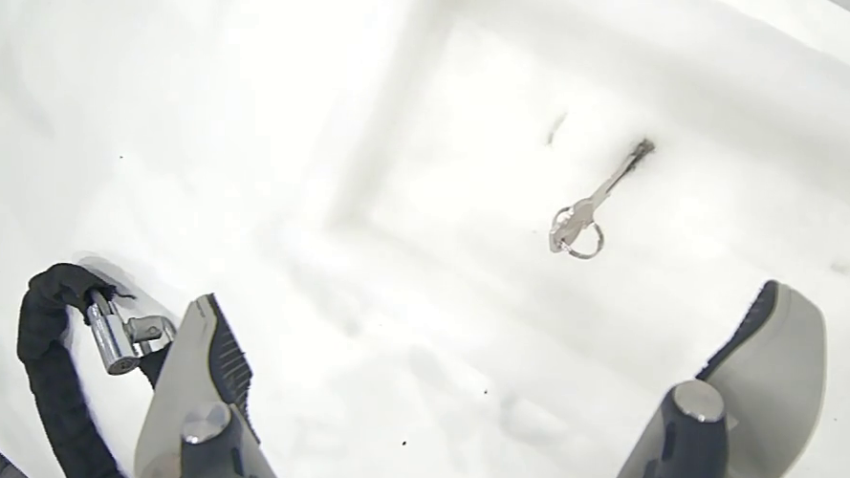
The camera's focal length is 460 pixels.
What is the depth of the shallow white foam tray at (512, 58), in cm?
19.3
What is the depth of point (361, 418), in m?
0.285
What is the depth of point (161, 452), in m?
0.088
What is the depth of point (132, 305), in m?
0.315
